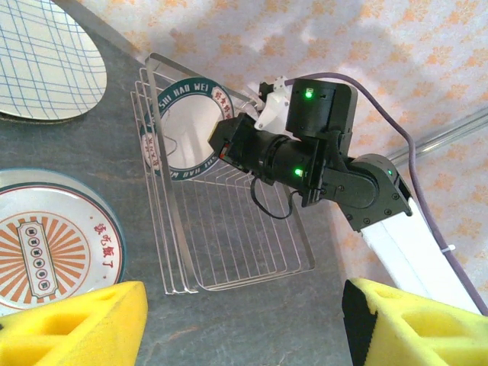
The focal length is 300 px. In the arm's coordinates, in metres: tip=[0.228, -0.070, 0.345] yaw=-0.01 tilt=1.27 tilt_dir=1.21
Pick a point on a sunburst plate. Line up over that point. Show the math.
Sunburst plate: pixel (46, 244)
Where the gripper would land: left of the picture
Error right in the picture: about 0.002 m
Error up in the picture: about 0.128 m
Picture right, in the arm's axes = (cos(yaw), sin(yaw)) = (cos(-0.01), sin(-0.01)) = (1.000, -0.010)
Picture up, in the arm's axes = (-sin(yaw), cos(yaw)) = (0.010, 1.000)
Move = error right * picture right + error up * picture up = 0.002 * (1.000, -0.010) + 0.128 * (0.010, 1.000) = (0.003, 0.128) m
Target = tip + move = (0.228, -0.070) + (0.003, 0.128) = (0.231, 0.058) m
Distance to move = sqrt(0.003^2 + 0.128^2) = 0.128 m
Lined up before the move (within 0.02 m)? 0.128 >= 0.02, so no
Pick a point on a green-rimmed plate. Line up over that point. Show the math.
Green-rimmed plate: pixel (187, 126)
Where the gripper would land: left of the picture
Error right in the picture: about 0.109 m
Error up in the picture: about 0.350 m
Picture right, in the arm's axes = (cos(yaw), sin(yaw)) = (cos(-0.01), sin(-0.01)) = (1.000, -0.010)
Picture up, in the arm's axes = (-sin(yaw), cos(yaw)) = (0.010, 1.000)
Move = error right * picture right + error up * picture up = 0.109 * (1.000, -0.010) + 0.350 * (0.010, 1.000) = (0.113, 0.349) m
Target = tip + move = (0.228, -0.070) + (0.113, 0.349) = (0.341, 0.279) m
Distance to move = sqrt(0.113^2 + 0.349^2) = 0.367 m
Lined up before the move (within 0.02 m)? 0.367 >= 0.02, so no
